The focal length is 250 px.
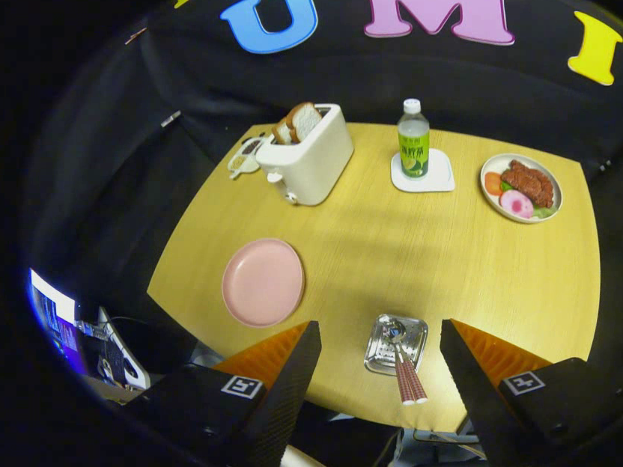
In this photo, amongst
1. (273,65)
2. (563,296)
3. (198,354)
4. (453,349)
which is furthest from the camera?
(198,354)

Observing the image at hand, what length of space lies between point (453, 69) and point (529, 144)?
1.152 feet

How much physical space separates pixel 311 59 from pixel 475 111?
0.50 m

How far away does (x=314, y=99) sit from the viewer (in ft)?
2.28

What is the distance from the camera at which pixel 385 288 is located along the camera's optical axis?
1.353 feet

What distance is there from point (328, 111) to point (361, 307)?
47.6cm

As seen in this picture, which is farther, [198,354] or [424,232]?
[198,354]

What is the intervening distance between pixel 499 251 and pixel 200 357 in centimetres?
173.4

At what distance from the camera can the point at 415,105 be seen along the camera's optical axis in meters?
0.34

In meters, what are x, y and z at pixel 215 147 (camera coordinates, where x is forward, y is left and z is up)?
(1.095, 0.509, 0.470)

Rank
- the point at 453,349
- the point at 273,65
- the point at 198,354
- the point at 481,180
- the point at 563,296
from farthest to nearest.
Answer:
1. the point at 198,354
2. the point at 273,65
3. the point at 481,180
4. the point at 563,296
5. the point at 453,349

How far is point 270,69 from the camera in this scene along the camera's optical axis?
62.1 centimetres

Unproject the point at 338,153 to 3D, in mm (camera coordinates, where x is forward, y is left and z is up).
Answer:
(546, -55, 215)

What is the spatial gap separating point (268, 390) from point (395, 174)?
54.0cm

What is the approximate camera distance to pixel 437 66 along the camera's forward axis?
0.41 m

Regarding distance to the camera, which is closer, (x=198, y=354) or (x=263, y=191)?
(x=263, y=191)

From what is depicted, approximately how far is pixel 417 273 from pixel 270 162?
36.8 cm

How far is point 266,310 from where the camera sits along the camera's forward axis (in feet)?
1.55

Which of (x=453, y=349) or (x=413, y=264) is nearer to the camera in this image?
(x=453, y=349)

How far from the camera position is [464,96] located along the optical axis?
0.45 meters

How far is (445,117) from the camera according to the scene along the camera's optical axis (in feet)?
1.79

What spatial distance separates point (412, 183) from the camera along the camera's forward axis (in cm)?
49.3

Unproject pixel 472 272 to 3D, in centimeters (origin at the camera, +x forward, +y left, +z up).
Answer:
(35.8, -27.8, -8.2)
